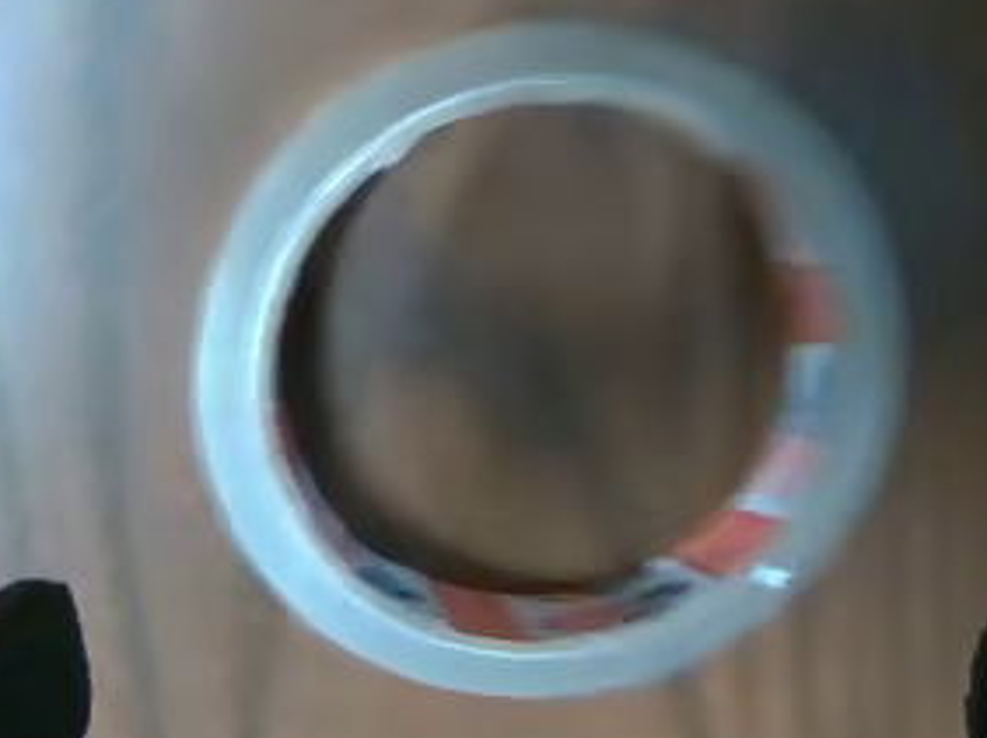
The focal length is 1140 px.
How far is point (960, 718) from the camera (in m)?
0.188
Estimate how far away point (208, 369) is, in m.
0.150
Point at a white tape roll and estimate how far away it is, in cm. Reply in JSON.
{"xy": [607, 634], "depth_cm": 16.2}
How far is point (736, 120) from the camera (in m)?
0.157
